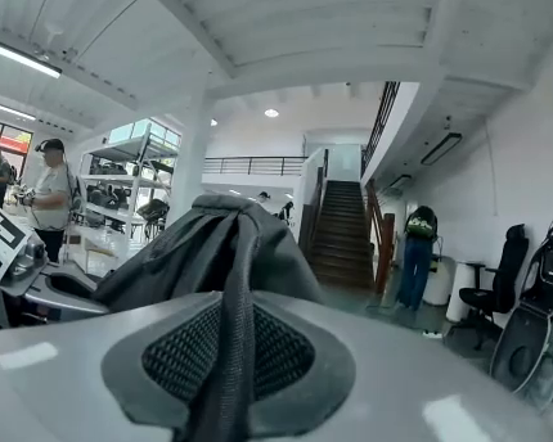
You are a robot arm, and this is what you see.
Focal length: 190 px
[INFO] camera-to-surface at [399, 226] distance (feet): 19.3
[INFO] estimated depth of the surface at [194, 57] (feet): 5.0
[INFO] estimated depth of the surface at [349, 237] (feet): 14.5
[INFO] the surface at [355, 111] distance from lens (feet): 21.4
[INFO] camera depth of the surface at [154, 46] (feet): 4.2
[INFO] the surface at [102, 68] distance from the surface at [154, 46] (feet): 3.3
[INFO] the surface at [102, 68] camera range (feet): 4.6
